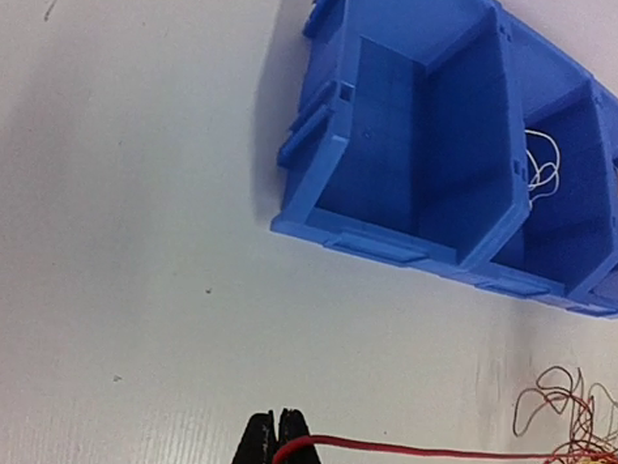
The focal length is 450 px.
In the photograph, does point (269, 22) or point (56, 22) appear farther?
point (269, 22)

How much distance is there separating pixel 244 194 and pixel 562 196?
324 millimetres

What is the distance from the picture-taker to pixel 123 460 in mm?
253

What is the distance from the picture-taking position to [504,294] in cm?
42.1

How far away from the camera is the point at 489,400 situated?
0.389 meters

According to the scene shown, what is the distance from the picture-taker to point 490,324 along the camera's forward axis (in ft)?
1.338

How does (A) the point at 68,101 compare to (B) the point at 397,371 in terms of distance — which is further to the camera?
(B) the point at 397,371

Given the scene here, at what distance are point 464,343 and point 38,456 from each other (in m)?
0.359

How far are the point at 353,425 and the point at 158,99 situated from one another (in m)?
0.294

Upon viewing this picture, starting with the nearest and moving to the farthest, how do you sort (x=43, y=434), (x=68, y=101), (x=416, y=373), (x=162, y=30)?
(x=43, y=434) < (x=68, y=101) < (x=162, y=30) < (x=416, y=373)

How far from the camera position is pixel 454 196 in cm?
35.0

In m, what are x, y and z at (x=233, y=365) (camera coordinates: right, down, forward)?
(-0.052, 0.094, 0.300)

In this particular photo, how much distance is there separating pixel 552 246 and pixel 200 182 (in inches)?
13.69

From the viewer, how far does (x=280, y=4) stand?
15.17 inches

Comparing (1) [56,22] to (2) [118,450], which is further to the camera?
(1) [56,22]

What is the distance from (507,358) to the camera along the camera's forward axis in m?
0.409

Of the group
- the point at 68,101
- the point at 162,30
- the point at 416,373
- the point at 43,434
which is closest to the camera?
the point at 43,434

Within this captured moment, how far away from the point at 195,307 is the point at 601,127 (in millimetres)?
419

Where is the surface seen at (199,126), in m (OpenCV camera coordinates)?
(-0.083, -0.081, 0.326)

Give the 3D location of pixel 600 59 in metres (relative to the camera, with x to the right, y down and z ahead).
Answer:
(0.456, -0.255, 0.552)

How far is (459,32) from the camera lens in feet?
1.248

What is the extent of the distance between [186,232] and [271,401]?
136 mm

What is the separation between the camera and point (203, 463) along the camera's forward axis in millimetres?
275
